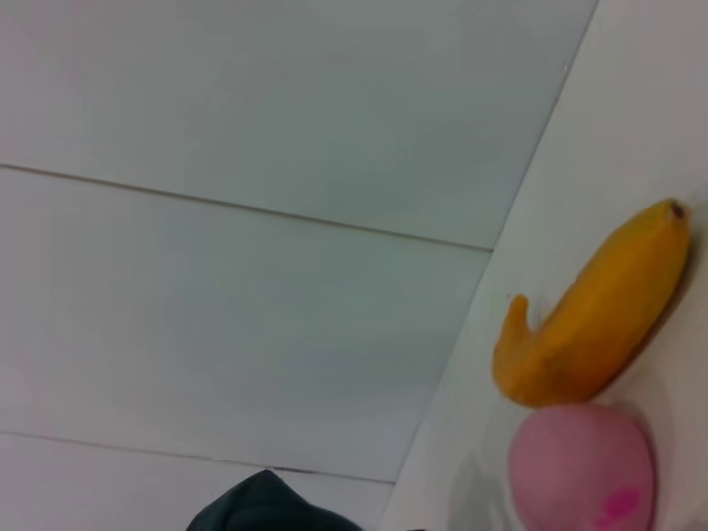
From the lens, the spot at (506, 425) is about 18 in away.
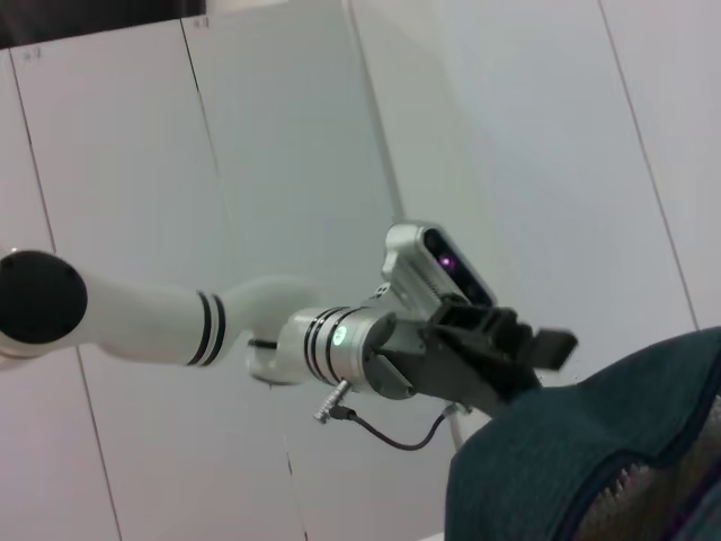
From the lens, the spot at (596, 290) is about 32 in away.
